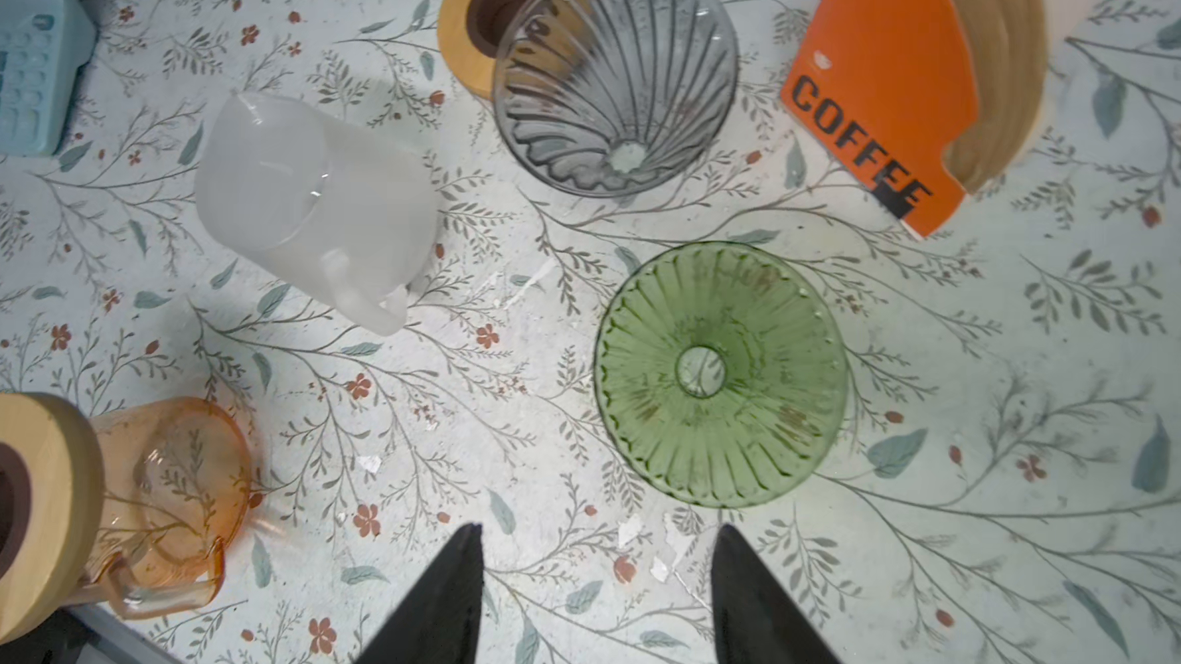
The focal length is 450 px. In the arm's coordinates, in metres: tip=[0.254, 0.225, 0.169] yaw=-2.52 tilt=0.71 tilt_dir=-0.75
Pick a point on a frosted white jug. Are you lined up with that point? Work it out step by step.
Frosted white jug: pixel (313, 194)
Spot straight below the gripper: (642, 459)
Error right in the image ≈ -0.149 m
Error up in the image ≈ 0.119 m
Image right, in the arm's axes = (cos(yaw), sin(yaw)) = (cos(-2.52), sin(-2.52)) = (-0.813, -0.582)
Image up, in the arm's axes = (-sin(yaw), cos(yaw)) = (0.582, -0.813)
Move = error right × image right + error up × image up = -0.149 × (-0.813, -0.582) + 0.119 × (0.582, -0.813) = (0.190, -0.010) m
Goal = tip + move = (0.254, 0.225) + (0.190, -0.010) = (0.444, 0.215) m
Distance to move = √(0.190² + (-0.010)²) = 0.190 m
Lined up (within 0.02 m)? 0.190 ≥ 0.02, so no
